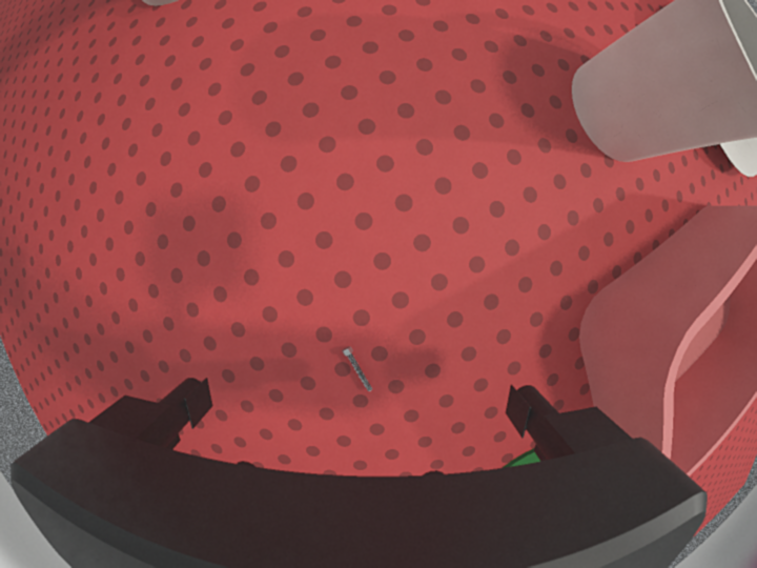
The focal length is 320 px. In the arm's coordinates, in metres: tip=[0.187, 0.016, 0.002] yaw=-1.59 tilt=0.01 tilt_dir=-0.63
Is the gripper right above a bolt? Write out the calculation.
Bolt: pixel (356, 367)
Where the gripper would land: (361, 348)
Gap right in the picture: about -0.002 m
Gap up in the picture: about -0.009 m
Picture right, in the arm's axes = (cos(yaw), sin(yaw)) = (cos(-1.59), sin(-1.59)) = (-0.019, -1.000)
Picture up, in the arm's axes = (-sin(yaw), cos(yaw)) = (1.000, -0.019)
Move = gap right * picture right + gap up * picture up = -0.002 * (-0.019, -1.000) + (-0.009) * (1.000, -0.019) = (-0.009, 0.002) m
New position = tip + move = (0.187, 0.016) + (-0.009, 0.002) = (0.178, 0.018) m
Length of the move = sqrt((-0.009)^2 + 0.002^2) = 0.009 m
Lined up (within 0.02 m)? 0.009 < 0.02, so yes
